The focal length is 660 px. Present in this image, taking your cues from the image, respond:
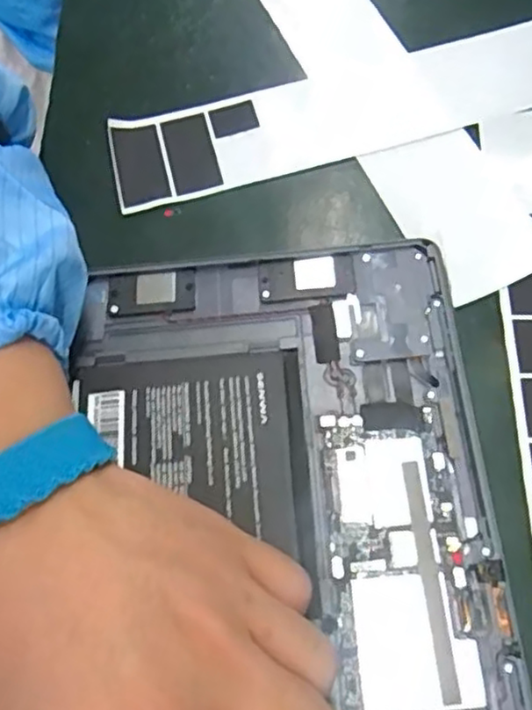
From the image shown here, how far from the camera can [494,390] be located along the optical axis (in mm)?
289

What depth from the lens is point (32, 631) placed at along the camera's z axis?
18.4 cm

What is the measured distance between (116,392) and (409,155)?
184 mm

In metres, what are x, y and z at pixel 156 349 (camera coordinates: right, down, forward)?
(-0.045, -0.004, 0.277)

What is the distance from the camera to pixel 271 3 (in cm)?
37.0

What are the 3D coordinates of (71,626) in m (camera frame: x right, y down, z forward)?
(-0.049, 0.067, 0.185)

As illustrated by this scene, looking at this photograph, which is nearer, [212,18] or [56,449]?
[56,449]

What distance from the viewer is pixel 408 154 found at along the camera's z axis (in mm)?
326

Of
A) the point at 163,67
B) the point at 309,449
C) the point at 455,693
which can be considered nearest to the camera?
the point at 455,693

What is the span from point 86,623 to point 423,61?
0.308 m

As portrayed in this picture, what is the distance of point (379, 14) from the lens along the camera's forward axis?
0.357m

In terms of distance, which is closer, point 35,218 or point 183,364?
point 35,218

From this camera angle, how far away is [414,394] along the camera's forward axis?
26.2 cm

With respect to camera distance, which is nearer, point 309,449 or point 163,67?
point 309,449

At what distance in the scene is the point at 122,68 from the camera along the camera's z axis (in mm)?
363

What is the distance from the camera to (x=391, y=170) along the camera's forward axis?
32.4cm

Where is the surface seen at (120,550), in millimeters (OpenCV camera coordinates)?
(-40, 52, 198)

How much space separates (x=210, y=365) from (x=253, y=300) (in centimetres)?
3.3

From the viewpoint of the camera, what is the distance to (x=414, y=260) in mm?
278

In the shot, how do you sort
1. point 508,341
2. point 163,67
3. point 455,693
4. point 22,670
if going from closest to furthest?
point 22,670 < point 455,693 < point 508,341 < point 163,67

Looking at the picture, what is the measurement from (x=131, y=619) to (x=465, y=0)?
35.4cm

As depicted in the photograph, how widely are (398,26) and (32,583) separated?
32.5cm

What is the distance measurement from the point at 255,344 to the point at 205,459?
1.90 inches
